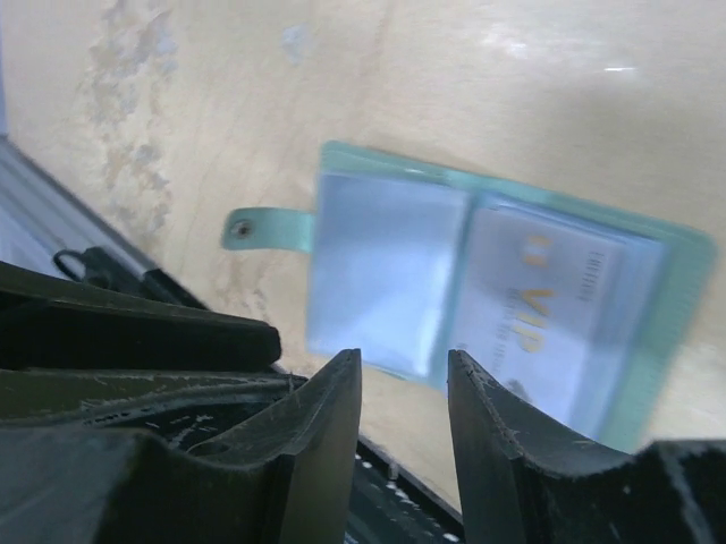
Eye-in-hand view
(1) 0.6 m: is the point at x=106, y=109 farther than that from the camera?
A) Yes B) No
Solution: B
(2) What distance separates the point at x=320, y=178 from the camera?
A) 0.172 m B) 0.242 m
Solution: B
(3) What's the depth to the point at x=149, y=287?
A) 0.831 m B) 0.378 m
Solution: B
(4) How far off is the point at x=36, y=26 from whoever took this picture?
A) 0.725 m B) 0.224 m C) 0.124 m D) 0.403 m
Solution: D
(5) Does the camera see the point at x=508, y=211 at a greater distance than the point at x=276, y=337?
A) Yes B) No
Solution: A
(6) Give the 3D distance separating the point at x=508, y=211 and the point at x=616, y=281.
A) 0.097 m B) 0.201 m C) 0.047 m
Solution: C
